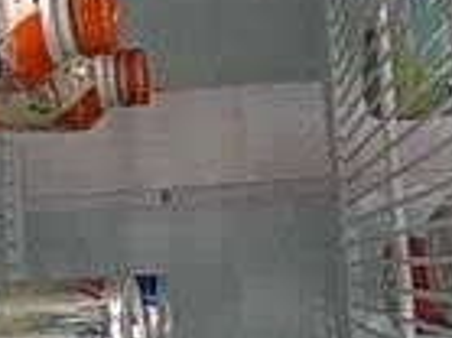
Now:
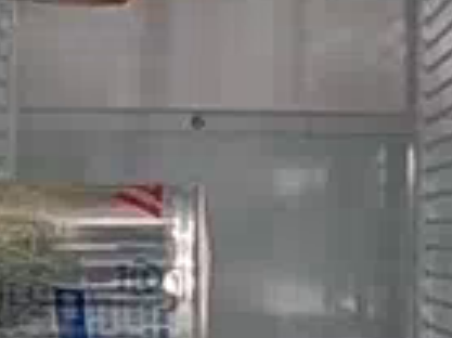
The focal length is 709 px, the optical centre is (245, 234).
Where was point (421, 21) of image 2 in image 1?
[335, 102]
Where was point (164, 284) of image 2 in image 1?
out of view
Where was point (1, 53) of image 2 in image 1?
[5, 158]
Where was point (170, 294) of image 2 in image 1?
out of view
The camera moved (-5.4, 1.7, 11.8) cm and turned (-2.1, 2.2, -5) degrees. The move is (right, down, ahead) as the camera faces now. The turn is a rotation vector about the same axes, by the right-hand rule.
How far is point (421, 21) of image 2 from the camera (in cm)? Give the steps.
Same point in image 1: (335, 102)
Lens distortion: small
Corrected for the turn = (335, 102) rotated by (2.1, -2.2, 5) degrees = (320, 83)
Shift in x = 320 - 421 = -101 px
Pixels from centre = 320 - 245 = 75 px
Depth = (focal length · move right - pixels from centre · move ahead) / shift = (709 · (-5.4) - 75 · 11.8) / (-101) = (-3828.6 - 885) / (-101) = -4713.6 / (-101) = 46.7 cm
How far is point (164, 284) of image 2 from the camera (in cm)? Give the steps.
Same point in image 1: out of view, so can't triangulate
Estimated depth ≈ 19.0 cm
